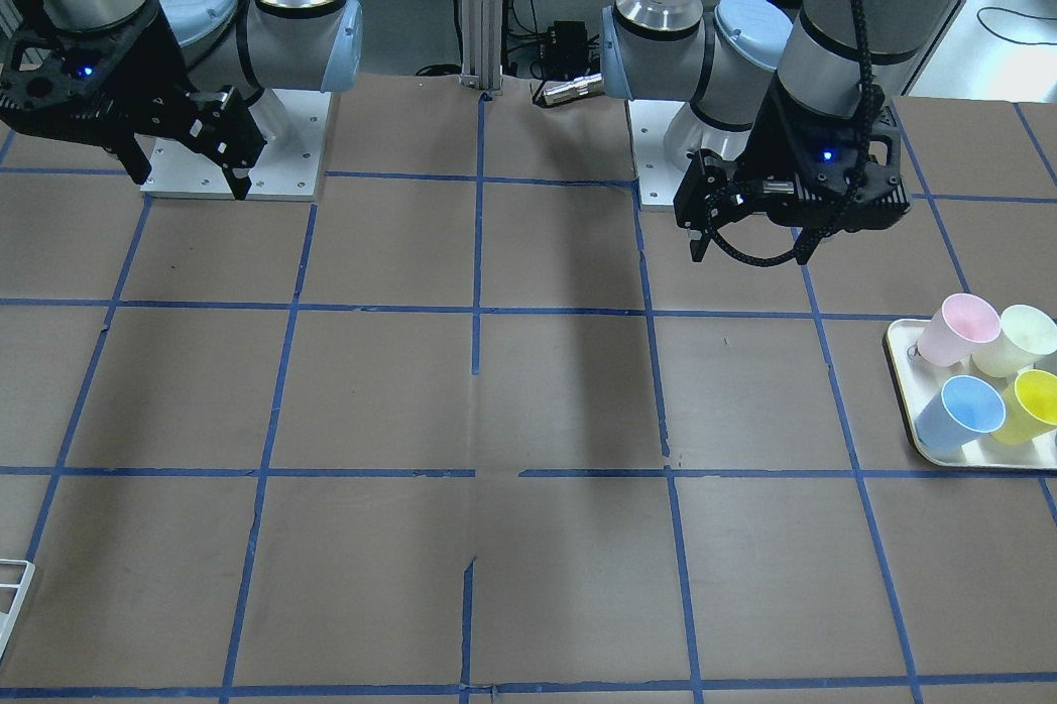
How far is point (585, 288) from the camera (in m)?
1.00
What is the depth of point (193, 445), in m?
0.86
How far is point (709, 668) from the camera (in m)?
0.76
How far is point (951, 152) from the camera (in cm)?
116.9
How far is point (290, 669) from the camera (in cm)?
73.6
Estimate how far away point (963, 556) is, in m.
0.83
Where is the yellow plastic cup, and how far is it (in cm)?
(1037, 401), 89.1 cm
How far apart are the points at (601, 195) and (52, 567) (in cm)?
85.9
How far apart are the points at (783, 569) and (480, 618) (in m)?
0.35
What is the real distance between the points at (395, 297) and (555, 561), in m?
0.42
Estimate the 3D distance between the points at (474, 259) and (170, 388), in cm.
43.5
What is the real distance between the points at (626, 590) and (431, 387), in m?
0.35
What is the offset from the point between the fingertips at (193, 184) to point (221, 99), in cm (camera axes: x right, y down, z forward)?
6.5, -3.9, -9.1
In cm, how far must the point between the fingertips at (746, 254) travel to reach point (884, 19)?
24.3
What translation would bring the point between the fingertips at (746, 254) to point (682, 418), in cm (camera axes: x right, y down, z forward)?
0.6, 16.3, 28.9
